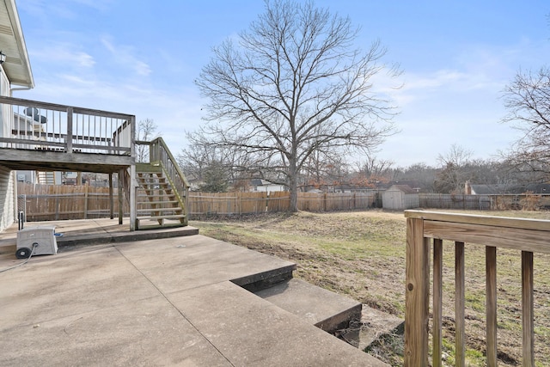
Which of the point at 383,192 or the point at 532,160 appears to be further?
the point at 383,192

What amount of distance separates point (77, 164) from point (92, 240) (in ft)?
6.15

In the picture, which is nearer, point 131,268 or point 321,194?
point 131,268

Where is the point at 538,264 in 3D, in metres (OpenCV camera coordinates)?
(6.09, 1.87, 6.32)

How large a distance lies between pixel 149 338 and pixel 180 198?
4894mm

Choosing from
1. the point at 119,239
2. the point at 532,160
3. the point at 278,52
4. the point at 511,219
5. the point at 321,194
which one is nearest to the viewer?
the point at 511,219

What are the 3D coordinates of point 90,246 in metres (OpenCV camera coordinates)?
(-3.23, 1.10, 4.79)

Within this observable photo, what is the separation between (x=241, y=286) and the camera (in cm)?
303

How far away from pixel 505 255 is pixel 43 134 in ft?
42.2

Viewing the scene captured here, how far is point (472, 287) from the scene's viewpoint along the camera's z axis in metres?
4.57

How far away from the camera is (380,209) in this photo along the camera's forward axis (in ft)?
73.3

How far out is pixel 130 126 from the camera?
5723mm

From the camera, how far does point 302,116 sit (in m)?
17.2

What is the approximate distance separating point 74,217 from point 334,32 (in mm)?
15947

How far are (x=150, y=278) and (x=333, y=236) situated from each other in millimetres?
8173

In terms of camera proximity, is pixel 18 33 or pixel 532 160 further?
pixel 532 160

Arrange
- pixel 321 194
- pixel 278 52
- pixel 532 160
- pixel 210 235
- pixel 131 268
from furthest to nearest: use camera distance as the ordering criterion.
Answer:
pixel 321 194 > pixel 278 52 > pixel 532 160 > pixel 210 235 > pixel 131 268

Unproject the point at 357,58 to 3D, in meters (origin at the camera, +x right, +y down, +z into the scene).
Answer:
(4.59, -6.97, 15.31)

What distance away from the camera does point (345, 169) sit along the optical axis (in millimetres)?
16047

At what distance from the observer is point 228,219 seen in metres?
14.5

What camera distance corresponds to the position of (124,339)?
183 cm

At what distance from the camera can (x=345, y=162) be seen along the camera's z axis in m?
15.4

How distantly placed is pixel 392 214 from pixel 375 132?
581cm
